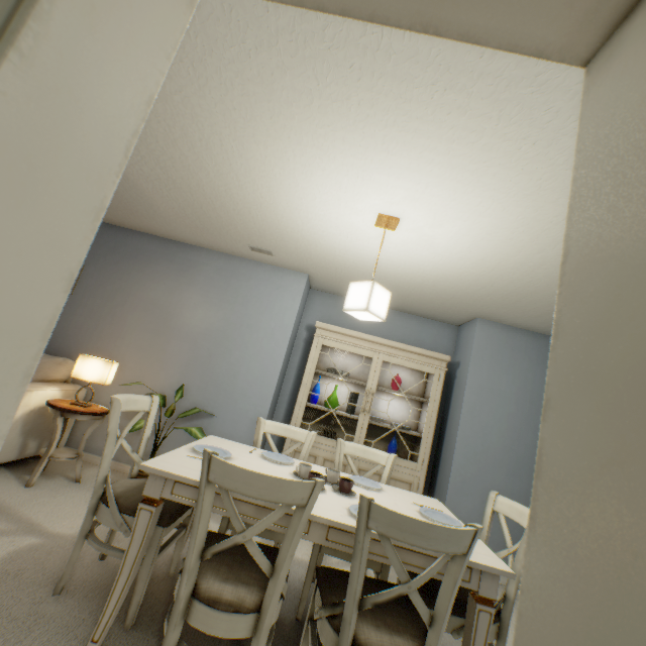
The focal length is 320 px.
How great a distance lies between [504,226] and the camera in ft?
6.33

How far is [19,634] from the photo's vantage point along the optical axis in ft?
4.46

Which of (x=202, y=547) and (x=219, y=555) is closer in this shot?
(x=202, y=547)

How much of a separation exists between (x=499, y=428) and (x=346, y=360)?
1.75m

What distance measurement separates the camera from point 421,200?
190 cm

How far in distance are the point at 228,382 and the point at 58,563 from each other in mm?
1838

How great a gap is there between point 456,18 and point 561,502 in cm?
91

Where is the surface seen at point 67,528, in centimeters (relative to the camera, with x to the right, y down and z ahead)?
(-169, 136, 213)

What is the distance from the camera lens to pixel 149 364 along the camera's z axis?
11.4 ft

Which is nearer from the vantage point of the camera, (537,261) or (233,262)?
(537,261)

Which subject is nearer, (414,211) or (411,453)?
(414,211)

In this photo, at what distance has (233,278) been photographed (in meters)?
3.66

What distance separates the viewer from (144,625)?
61.6 inches

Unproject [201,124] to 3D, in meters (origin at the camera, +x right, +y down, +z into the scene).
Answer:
(-0.67, -1.09, 1.77)

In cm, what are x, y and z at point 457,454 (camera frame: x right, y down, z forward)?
(137, 134, 329)

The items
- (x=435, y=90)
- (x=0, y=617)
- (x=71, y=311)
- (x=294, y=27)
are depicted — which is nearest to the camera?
(x=294, y=27)

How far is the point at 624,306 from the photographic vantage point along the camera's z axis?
442 millimetres

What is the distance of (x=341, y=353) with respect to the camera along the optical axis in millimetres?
3904

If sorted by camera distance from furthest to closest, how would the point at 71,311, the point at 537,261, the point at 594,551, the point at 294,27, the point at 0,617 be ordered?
1. the point at 71,311
2. the point at 537,261
3. the point at 0,617
4. the point at 294,27
5. the point at 594,551

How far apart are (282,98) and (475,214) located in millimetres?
1222

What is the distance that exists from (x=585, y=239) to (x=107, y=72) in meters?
0.86

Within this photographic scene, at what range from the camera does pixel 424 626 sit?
4.38 ft

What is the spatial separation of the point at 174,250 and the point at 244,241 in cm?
106
